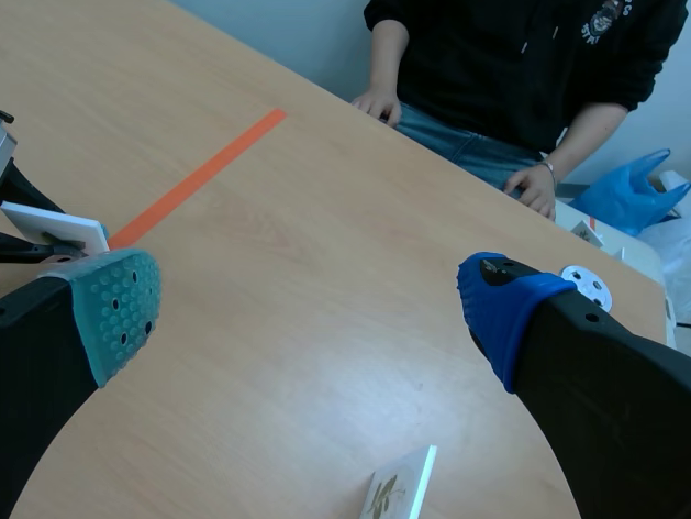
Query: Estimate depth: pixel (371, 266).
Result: 48.7 cm
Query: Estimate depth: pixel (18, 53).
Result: 52.1 cm
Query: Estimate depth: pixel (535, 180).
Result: 78.1 cm
